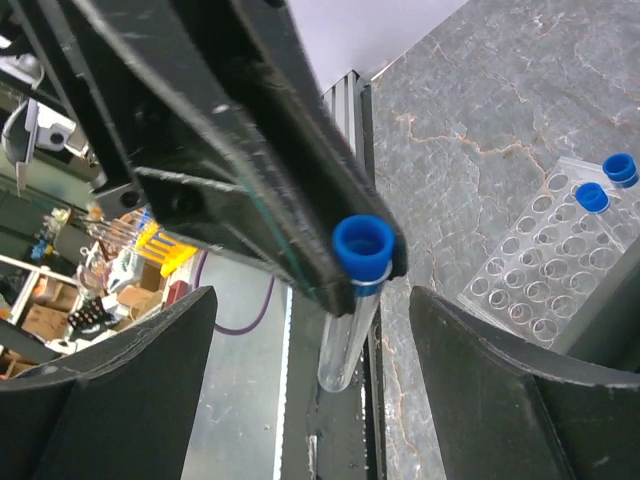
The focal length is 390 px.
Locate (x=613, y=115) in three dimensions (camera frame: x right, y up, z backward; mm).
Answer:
(235, 100, -308)

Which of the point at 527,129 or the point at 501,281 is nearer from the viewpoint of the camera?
the point at 501,281

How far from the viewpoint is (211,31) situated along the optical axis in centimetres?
10.3

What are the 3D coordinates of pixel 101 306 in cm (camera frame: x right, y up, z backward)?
(-155.5, -47.0, -278.5)

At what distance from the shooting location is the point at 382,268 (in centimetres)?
7.8

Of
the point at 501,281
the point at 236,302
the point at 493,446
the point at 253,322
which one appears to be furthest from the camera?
the point at 236,302

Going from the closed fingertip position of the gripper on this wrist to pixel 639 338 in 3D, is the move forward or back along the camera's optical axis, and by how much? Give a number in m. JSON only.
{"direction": "forward", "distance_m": 0.066}

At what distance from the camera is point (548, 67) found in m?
0.38

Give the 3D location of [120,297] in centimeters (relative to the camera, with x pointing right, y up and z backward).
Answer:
(-123.7, -35.4, -243.3)

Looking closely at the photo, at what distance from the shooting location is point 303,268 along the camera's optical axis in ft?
0.28

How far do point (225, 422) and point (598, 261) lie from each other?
0.46m

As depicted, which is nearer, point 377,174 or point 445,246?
point 445,246

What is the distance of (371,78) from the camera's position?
26.35 inches

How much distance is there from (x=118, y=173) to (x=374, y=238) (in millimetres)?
98

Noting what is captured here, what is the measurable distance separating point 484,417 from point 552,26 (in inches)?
17.63

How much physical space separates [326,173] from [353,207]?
11 mm

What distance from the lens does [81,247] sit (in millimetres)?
3189

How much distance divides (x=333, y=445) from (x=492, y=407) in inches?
13.12

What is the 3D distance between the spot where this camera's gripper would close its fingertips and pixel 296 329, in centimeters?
34.8

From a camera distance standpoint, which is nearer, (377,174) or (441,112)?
(441,112)

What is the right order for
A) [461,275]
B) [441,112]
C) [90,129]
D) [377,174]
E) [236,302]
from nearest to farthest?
[90,129]
[461,275]
[441,112]
[377,174]
[236,302]

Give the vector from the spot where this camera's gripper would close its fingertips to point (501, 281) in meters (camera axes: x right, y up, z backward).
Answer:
(0.152, -0.013, -0.170)

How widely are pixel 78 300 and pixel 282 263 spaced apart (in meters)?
3.56

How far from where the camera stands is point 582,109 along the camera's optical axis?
0.33 m

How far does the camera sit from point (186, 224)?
5.09 inches

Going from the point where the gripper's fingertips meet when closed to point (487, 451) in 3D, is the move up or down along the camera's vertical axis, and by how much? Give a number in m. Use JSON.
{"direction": "down", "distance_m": 0.024}

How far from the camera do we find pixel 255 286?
607mm
